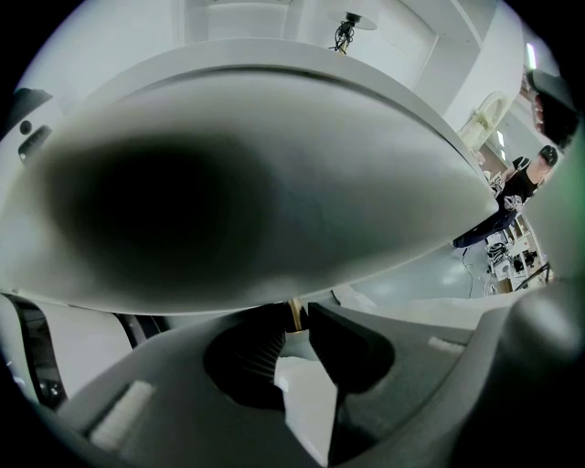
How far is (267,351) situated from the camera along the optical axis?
0.208ft

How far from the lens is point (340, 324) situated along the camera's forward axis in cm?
5.5

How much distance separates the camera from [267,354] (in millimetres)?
63

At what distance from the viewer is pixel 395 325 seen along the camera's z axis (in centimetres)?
4.0
